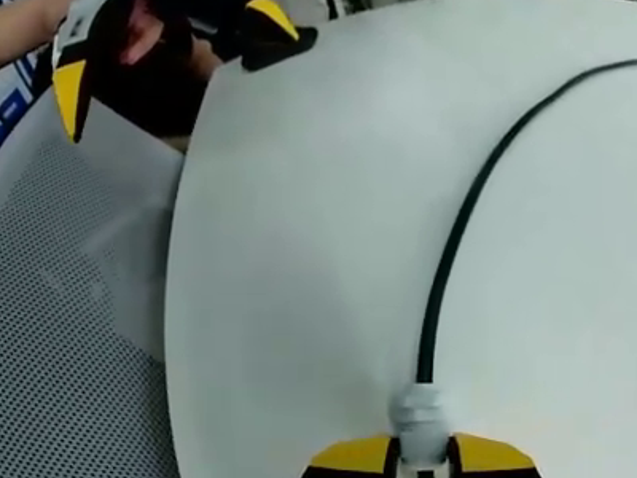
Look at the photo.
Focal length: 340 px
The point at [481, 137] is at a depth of 191 millimeters.
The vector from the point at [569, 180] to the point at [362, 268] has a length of 129 millimeters.
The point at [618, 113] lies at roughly 169 millimeters from the camera.
